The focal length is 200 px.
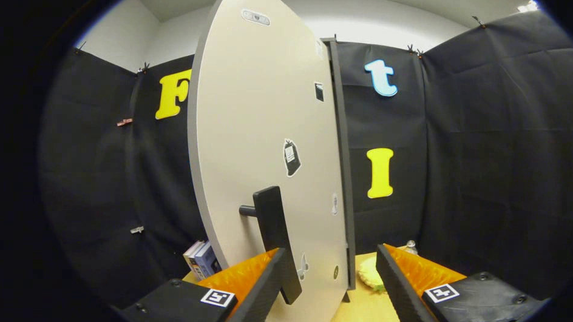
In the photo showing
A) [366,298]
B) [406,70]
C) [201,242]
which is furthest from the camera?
[406,70]

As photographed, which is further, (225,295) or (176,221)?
(176,221)

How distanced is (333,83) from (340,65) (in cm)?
71.8

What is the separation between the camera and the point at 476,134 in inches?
24.79

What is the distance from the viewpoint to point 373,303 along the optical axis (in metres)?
0.47

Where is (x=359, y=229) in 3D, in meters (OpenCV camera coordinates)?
(0.414, 0.466, 1.047)

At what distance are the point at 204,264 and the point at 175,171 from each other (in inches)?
23.99

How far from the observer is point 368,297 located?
51.5 cm

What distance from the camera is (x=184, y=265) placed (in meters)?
0.99

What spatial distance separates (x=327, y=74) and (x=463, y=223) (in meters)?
1.09

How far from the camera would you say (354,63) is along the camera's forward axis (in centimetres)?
100.0

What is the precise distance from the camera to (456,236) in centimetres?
74.2

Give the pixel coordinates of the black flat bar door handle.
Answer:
(275, 236)

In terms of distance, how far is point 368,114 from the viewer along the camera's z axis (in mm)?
1013

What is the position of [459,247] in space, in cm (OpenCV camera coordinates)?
(93.9, 57.8, 69.9)

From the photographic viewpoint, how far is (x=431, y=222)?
0.95 m

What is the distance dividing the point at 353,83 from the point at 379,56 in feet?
1.06

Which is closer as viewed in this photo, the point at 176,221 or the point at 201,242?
the point at 201,242
